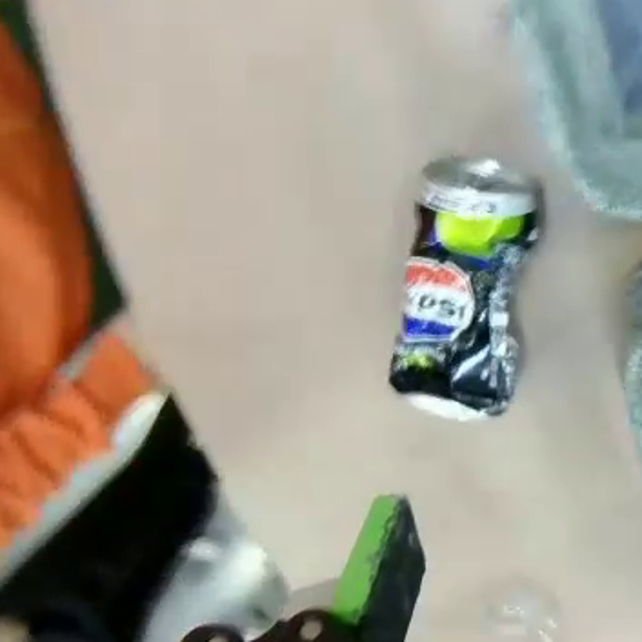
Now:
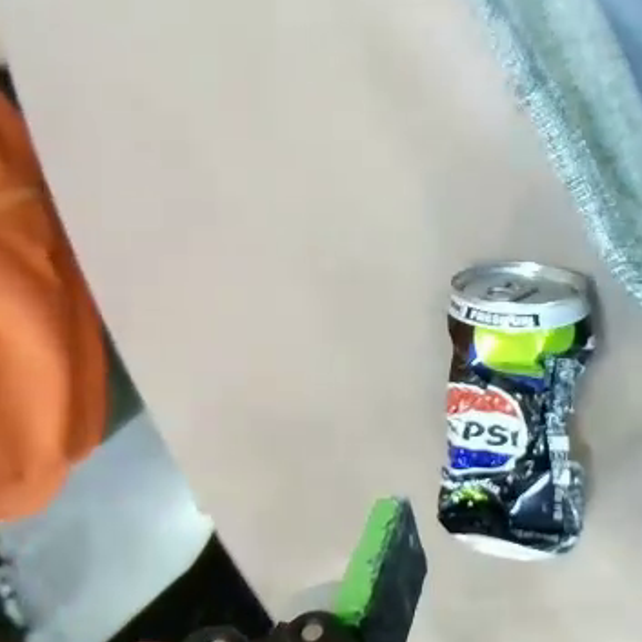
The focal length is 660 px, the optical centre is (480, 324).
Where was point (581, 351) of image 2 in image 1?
[525, 241]
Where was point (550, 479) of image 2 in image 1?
[488, 350]
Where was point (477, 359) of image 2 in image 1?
[436, 240]
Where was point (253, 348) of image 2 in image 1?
[234, 217]
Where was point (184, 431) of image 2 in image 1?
[158, 293]
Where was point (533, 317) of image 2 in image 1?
[490, 205]
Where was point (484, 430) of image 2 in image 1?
[436, 302]
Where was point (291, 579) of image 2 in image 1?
[245, 436]
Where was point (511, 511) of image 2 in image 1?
[453, 378]
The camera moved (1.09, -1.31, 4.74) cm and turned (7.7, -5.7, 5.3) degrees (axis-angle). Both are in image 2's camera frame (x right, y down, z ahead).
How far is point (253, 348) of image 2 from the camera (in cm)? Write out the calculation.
Same point in image 1: (234, 217)
Lens distortion: too large to triangulate
Depth by eye ≈ 34.5 cm
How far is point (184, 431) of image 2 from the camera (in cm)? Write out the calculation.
Same point in image 1: (158, 293)
Lens distortion: too large to triangulate
Depth by eye ≈ 38.6 cm
